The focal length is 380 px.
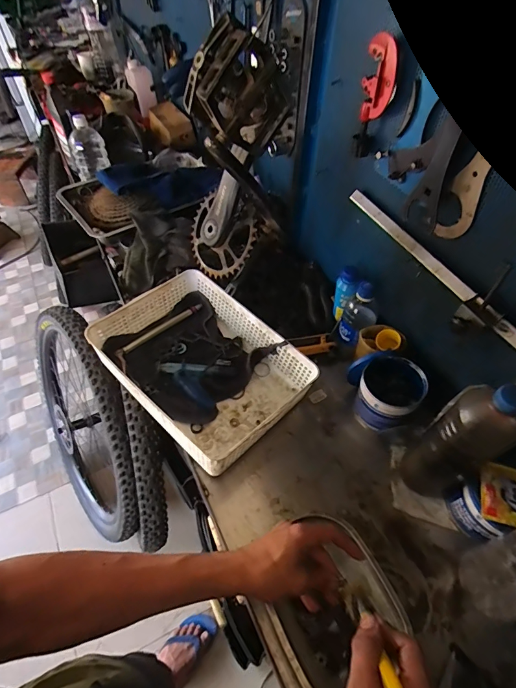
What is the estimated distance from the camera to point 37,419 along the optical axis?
62.51 inches

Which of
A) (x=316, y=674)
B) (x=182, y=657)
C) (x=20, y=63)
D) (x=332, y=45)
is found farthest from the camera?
(x=20, y=63)

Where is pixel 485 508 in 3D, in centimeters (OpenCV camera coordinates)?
(29.4, 21.3, 49.5)

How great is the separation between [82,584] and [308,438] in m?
0.399

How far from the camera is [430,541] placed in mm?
555

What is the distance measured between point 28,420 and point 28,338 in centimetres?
44.9

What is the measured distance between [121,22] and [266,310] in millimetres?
1432

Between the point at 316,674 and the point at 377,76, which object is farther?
the point at 377,76

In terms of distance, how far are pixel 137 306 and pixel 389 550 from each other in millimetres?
568

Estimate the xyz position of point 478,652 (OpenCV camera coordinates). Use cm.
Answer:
(27.7, 38.8, 48.2)

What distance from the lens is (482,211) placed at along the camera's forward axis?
0.480m

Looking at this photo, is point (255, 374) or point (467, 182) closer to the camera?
point (467, 182)

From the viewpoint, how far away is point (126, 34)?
4.768 feet

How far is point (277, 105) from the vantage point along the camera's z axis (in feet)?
1.499

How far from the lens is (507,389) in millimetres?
401

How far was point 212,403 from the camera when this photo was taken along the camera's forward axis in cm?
67.1

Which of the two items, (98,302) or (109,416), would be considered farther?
(98,302)

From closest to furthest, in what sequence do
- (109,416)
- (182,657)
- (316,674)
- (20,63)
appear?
(316,674) < (109,416) < (182,657) < (20,63)

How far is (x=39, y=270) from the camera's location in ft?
6.887

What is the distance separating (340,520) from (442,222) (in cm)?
44.0

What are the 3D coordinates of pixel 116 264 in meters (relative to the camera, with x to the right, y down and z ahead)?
(-0.331, -0.186, 0.897)

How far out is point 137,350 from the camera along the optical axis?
0.710 metres

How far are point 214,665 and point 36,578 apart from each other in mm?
1052
